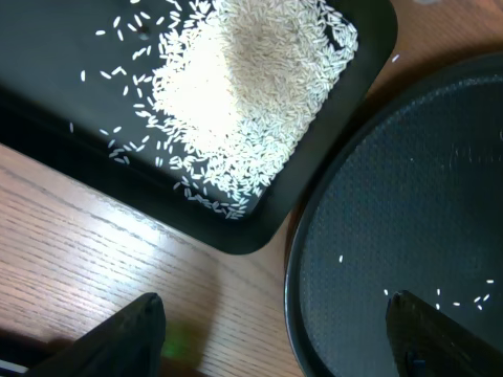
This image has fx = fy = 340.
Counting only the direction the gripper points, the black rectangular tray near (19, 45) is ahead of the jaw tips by 15.3 cm.
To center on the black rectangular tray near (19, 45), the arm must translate left.
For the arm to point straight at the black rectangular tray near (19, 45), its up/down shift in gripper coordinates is 6.1 cm up.
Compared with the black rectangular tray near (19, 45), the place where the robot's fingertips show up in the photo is lower.
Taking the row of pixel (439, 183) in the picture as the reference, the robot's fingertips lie below it.
